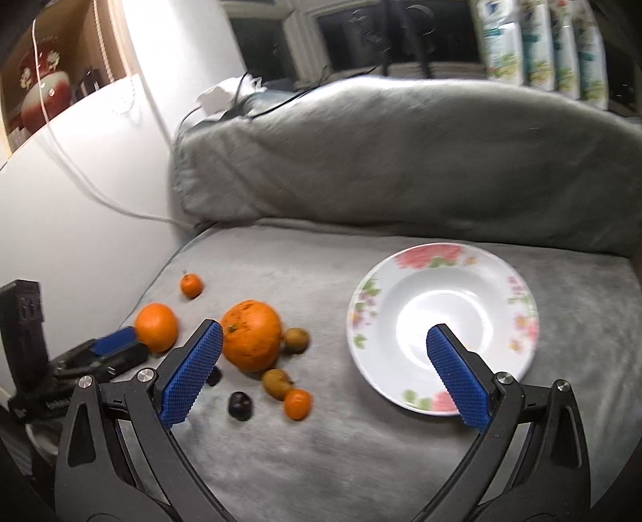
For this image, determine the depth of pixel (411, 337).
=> Roughly 8.5in.
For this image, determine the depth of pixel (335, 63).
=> Roughly 33.4in.
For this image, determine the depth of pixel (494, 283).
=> Roughly 8.2in.
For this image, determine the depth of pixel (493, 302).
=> Roughly 7.9in.
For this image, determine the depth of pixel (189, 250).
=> Roughly 17.7in.
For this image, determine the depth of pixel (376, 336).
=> Roughly 8.4in.
